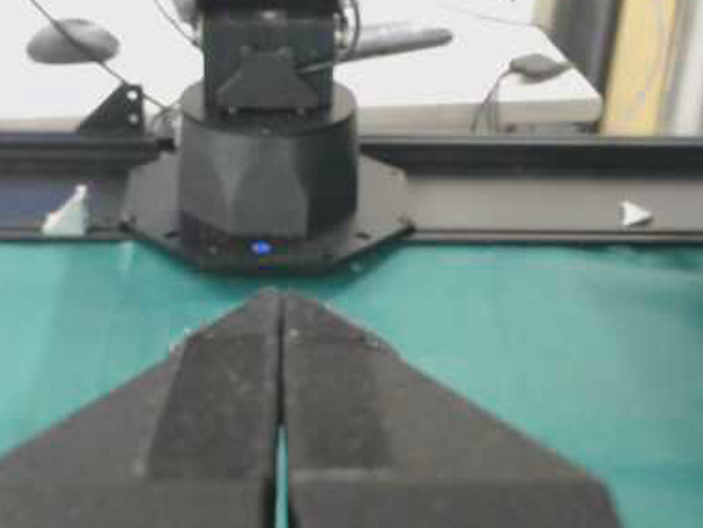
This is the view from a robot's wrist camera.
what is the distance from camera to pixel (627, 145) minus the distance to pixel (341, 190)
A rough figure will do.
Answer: about 159 mm
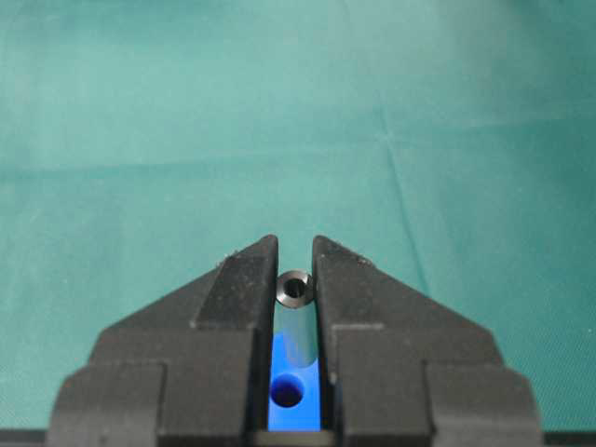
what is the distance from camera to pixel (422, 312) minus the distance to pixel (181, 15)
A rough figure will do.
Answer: about -337 mm
